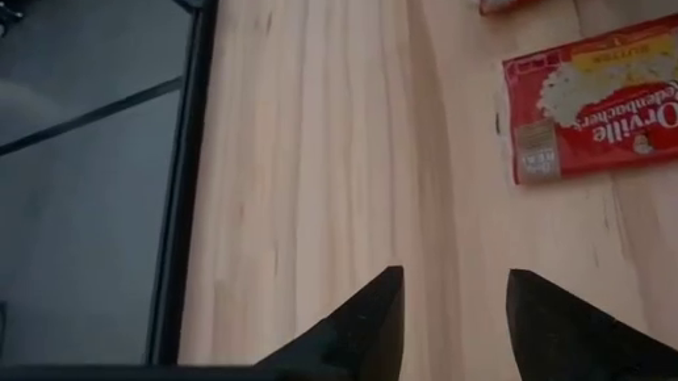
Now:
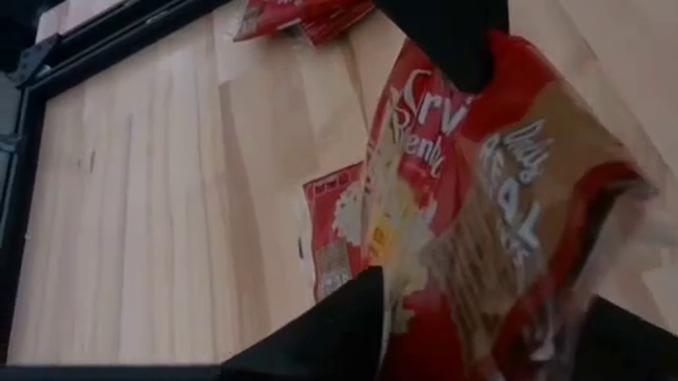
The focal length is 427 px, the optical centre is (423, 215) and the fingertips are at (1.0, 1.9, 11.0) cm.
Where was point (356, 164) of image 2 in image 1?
[569, 45]
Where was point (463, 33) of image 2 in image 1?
out of view
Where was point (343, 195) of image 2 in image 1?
[552, 75]
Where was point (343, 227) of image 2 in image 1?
[551, 108]
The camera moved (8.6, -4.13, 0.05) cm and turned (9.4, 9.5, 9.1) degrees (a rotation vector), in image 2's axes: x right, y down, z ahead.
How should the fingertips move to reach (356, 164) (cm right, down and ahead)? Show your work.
Match in image 1: (569, 45)
Lens distortion: small
With the camera's turn undone = (569, 45) rotated by (-9.4, -9.5, -9.1) degrees = (468, 113)
Parallax in x = 468 - 356 = 112 px
Pixels from centre = 468 - 423 = 45 px
Depth = (focal length * move right - pixels from centre * move ahead) / parallax = (427 * 8.6 - 45 * 0.05) / 112 = (3672.2 - 2.25) / 112 = 3669.95 / 112 = 32.8 cm
Right of the camera = (x - centre x) * depth / focal length = (356 - 423) * 32.8 / 427 = -5.1 cm
Down from the camera = (y - centre y) * depth / focal length = (164 - 215) * 32.8 / 427 = -3.9 cm
From the fingertips = (right, down, depth) - fingertips = (-5.1, -3.9, 32.8) - (1.0, 1.9, 11.0) = (-6.1, -5.8, 21.8) cm
Is that point where the fingertips would close? no
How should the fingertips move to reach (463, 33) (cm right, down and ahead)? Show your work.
Match in image 1: out of view, so can't triangulate
Estimated depth: about 9.5 cm
Right of the camera = (x - centre x) * depth / focal length = (463 - 423) * 9.5 / 427 = 0.9 cm
Down from the camera = (y - centre y) * depth / focal length = (33 - 215) * 9.5 / 427 = -4.0 cm
From the fingertips = (right, down, depth) - fingertips = (0.9, -4.0, 9.5) - (1.0, 1.9, 11.0) = (-0.1, -5.9, -1.5) cm
Is that point where the fingertips would close? no
